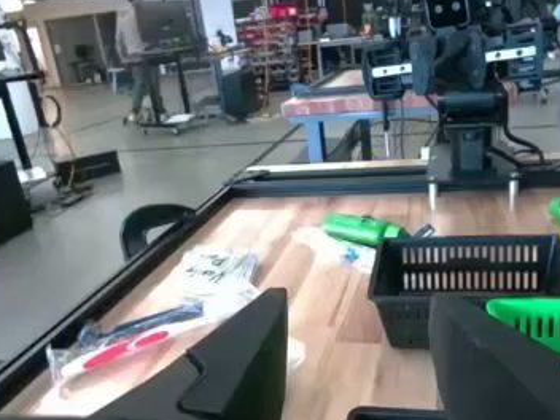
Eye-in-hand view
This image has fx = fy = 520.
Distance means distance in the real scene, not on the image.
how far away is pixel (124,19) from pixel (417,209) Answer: 435.9 centimeters
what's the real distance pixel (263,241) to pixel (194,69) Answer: 423.8 centimeters
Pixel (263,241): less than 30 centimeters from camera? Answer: No
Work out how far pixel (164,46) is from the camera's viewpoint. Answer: 451.6 centimeters
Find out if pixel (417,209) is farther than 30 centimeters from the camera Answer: Yes
